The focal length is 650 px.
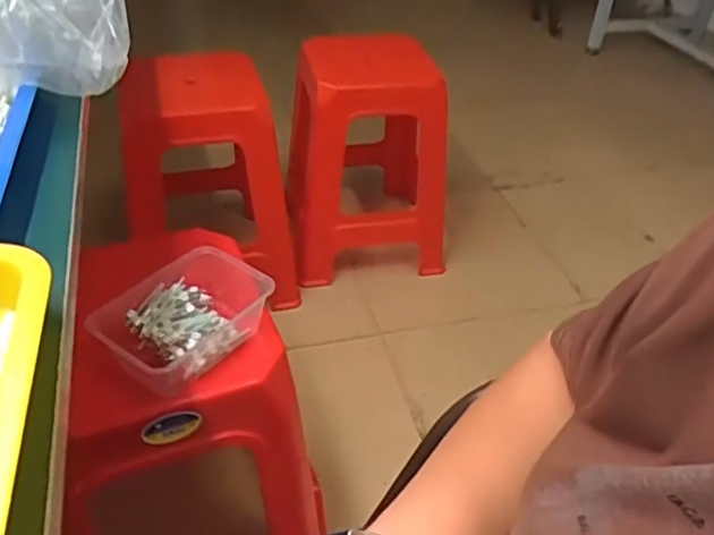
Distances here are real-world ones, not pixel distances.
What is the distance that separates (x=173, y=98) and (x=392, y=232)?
521 millimetres

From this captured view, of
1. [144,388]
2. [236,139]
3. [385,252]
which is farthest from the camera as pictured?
[385,252]

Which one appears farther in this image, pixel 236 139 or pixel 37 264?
pixel 236 139

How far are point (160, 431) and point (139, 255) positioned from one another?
32.0 centimetres

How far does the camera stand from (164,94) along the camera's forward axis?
1204mm

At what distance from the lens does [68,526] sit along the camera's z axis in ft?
2.17

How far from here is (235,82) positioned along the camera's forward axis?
119.0 centimetres

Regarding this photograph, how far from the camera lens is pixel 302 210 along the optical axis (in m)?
1.43

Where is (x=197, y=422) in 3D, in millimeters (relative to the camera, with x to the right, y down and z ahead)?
(-160, 155, 657)

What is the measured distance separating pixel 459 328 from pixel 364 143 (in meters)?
0.48

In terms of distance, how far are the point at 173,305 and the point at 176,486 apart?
38.3 cm

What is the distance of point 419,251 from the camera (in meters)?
1.45

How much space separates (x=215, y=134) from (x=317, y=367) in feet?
1.55

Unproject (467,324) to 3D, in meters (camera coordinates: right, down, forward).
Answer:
(0.239, 0.124, 1.417)

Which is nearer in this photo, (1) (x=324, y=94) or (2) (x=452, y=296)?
(1) (x=324, y=94)

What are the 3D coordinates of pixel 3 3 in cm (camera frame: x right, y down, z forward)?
(-27.3, -20.4, 50.6)

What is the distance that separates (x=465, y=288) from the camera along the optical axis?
1490 millimetres

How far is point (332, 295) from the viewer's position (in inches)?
55.26

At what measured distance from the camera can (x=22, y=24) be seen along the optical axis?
50.9cm

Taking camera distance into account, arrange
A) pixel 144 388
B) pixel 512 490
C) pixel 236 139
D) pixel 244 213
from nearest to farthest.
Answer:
pixel 512 490
pixel 144 388
pixel 236 139
pixel 244 213

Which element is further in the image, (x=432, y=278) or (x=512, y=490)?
(x=432, y=278)

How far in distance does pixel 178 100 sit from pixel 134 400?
0.73 m

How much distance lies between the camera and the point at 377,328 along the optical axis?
1.35 metres
